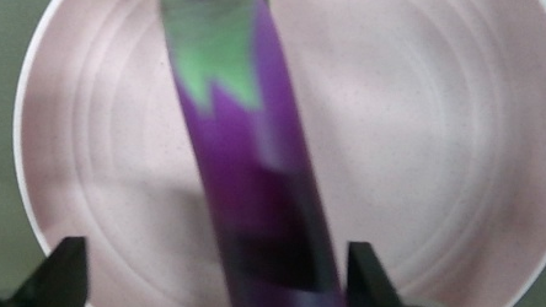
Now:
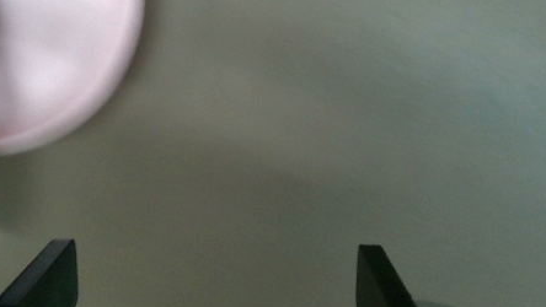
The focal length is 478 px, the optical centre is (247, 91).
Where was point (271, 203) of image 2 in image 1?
out of view
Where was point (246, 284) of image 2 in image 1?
out of view
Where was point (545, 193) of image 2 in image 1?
out of view
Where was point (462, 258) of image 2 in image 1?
out of view
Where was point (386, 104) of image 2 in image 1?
out of view
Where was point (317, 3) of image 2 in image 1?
out of view
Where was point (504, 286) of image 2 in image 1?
out of view
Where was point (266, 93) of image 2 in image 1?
out of view
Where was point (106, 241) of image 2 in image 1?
out of view
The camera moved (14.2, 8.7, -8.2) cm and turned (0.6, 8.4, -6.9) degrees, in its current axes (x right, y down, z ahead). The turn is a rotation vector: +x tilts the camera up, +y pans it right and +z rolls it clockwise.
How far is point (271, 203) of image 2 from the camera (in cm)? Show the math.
In image 1: out of view, so can't triangulate
Estimated depth ≈ 32.3 cm
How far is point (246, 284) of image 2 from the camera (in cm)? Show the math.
In image 1: out of view, so can't triangulate
Estimated depth ≈ 33.7 cm
